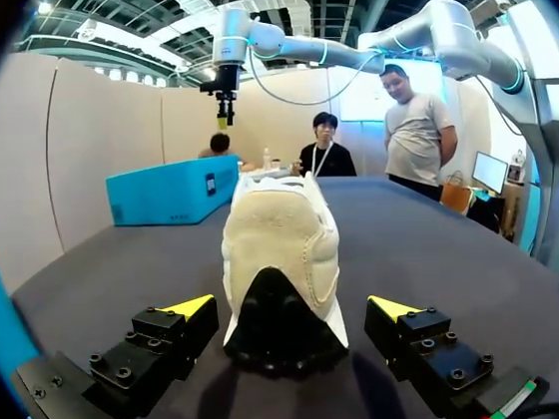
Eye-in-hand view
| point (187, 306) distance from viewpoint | 3 inches |
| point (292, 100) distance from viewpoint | 86 inches |
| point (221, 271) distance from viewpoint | 10 inches |
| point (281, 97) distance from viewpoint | 88 inches |
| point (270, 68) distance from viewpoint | 202 inches |
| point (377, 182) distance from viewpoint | 34 inches |
